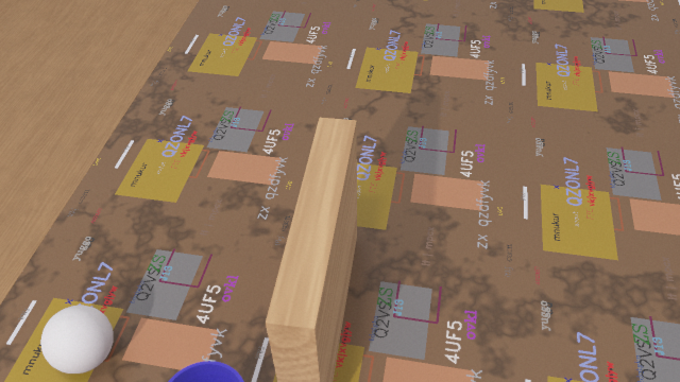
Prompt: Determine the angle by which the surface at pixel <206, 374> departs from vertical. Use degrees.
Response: 0 deg

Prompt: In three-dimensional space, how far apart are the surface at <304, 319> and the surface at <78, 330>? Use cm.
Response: 16.9 centimeters

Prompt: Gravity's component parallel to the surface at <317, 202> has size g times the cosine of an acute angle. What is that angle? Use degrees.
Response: 90 deg

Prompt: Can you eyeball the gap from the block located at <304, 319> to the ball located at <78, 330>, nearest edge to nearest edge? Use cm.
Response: 11.9 centimeters

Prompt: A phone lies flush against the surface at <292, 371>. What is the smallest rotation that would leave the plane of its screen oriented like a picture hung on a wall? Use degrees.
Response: 0 deg

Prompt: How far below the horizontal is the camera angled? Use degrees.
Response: 47 deg

